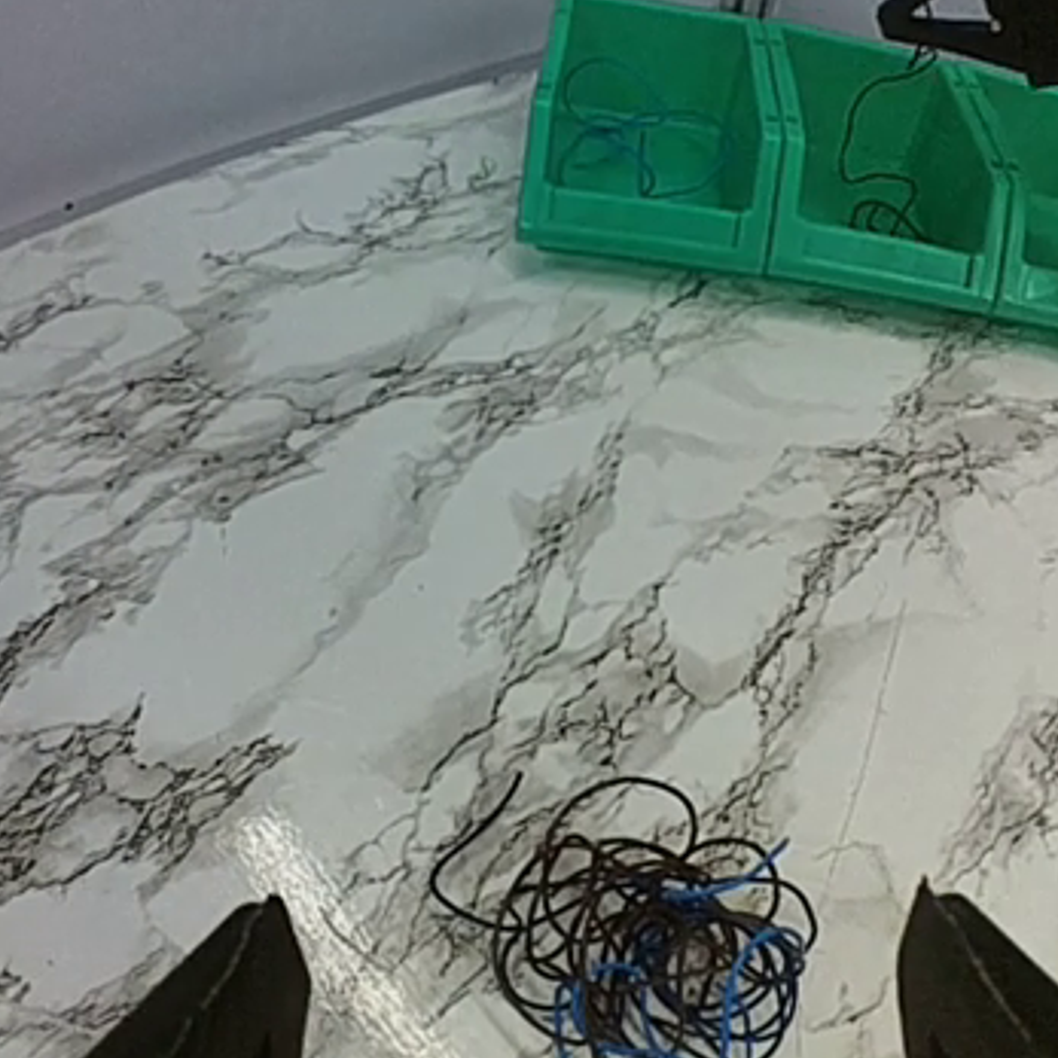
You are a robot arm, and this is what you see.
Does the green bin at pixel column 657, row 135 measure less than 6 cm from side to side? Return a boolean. False
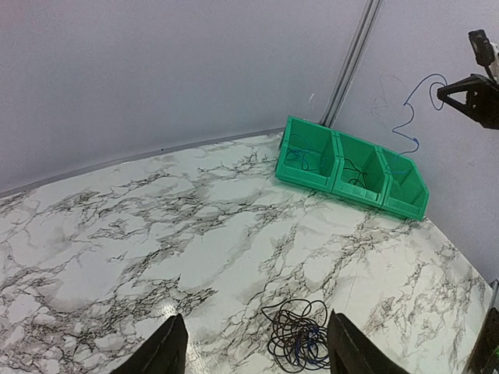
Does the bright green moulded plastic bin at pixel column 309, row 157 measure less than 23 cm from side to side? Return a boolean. True
